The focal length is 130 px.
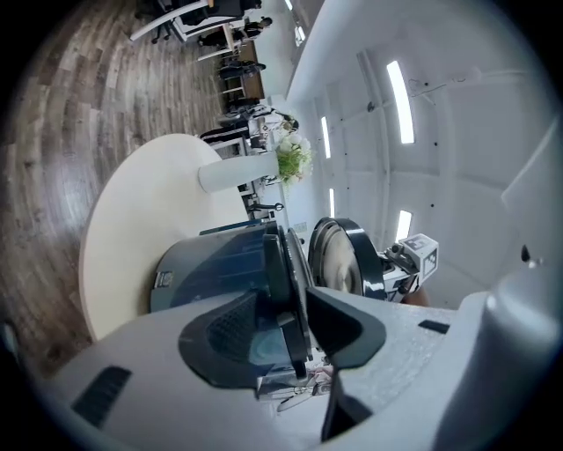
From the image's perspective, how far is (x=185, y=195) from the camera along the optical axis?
272 millimetres

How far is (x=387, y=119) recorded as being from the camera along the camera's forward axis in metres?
1.972

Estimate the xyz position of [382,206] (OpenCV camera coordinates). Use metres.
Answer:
(2.458, -0.431, 2.831)

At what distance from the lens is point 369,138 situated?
2.649 meters

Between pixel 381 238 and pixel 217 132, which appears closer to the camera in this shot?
pixel 217 132

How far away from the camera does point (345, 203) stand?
4468 mm

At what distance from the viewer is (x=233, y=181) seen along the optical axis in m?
0.377

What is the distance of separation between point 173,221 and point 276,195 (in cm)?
518.8

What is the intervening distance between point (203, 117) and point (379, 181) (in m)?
3.954

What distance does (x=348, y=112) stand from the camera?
2.927 m

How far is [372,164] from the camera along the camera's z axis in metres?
2.861

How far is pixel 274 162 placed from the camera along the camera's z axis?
14.53 inches

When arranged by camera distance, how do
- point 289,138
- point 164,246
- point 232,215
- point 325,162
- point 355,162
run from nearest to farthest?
1. point 164,246
2. point 289,138
3. point 232,215
4. point 355,162
5. point 325,162

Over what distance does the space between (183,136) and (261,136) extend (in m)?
1.815

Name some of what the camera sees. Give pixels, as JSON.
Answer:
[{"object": "cooker", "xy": [216, 263]}, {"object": "lid", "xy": [342, 256]}]

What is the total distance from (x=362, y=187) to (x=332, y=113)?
2715mm

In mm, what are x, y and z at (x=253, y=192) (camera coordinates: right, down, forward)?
(-408, -443, 1815)

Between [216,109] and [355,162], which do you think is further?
[355,162]
